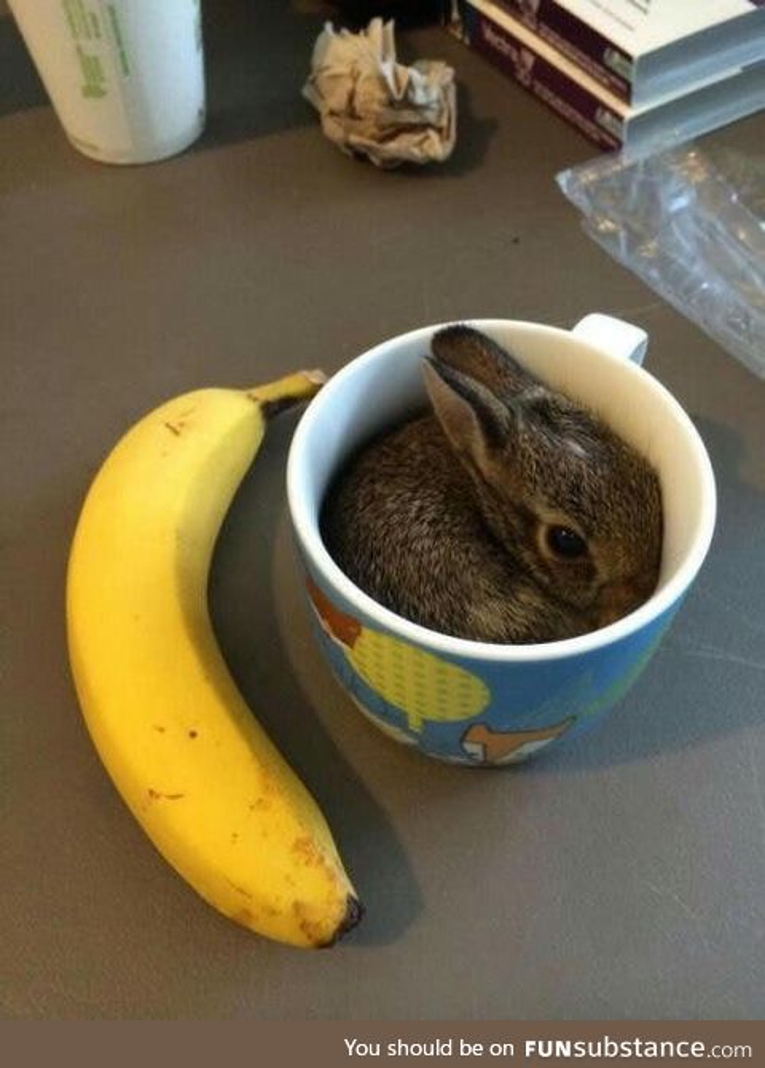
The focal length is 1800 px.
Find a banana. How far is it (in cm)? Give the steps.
Position in the image: (187, 673)
Endpoints: (144, 420), (249, 926)
Size in the image = √((249 - 144)² + (926 - 420)²) = 517 px
True size ≈ 15.5 cm
Depth = focal length · true size / size in the image = 1800 · 15.5 / 517 = 54.0 cm
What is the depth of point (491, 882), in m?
0.54
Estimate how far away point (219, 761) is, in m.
0.52
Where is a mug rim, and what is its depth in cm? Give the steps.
Position in the image: (462, 643)
Endpoints: (287, 483), (705, 553)
Size in the image = √((705 - 287)² + (553 - 483)²) = 424 px
True size ≈ 11.3 cm
Depth = focal length · true size / size in the image = 1800 · 11.3 / 424 = 48.0 cm
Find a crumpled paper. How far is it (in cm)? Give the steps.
Position in the image: (381, 98)
Endpoints: (314, 48), (451, 149)
Size in the image = √((451 - 314)² + (149 - 48)²) = 170 px
True size ≈ 6.8 cm
Depth = focal length · true size / size in the image = 1800 · 6.8 / 170 = 72.0 cm
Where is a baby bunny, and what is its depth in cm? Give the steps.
Position in the image: (498, 507)
Endpoints: (348, 466), (660, 555)
Size in the image = √((660 - 348)² + (555 - 466)²) = 324 px
True size ≈ 9.4 cm
Depth = focal length · true size / size in the image = 1800 · 9.4 / 324 = 52.2 cm
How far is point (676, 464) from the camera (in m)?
0.51
